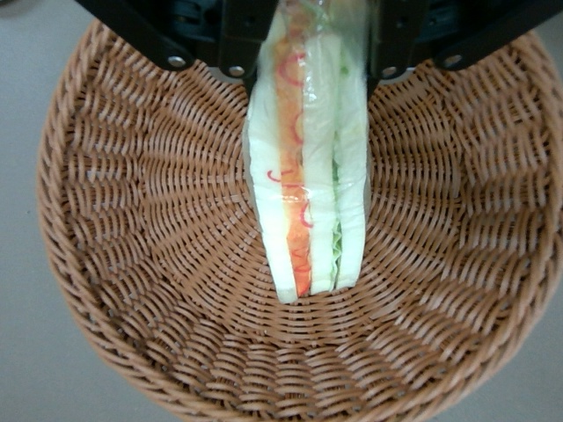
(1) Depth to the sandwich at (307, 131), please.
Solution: I'd say 13.6 centimetres.
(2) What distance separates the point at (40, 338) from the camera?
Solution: Around 25.0 centimetres.
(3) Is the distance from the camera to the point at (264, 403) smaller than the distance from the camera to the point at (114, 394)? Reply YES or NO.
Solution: YES
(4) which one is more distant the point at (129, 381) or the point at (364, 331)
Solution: Farther: the point at (364, 331)
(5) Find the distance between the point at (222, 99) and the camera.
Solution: 23.7 centimetres or so.
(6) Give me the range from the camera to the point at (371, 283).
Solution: Roughly 21.9 centimetres.
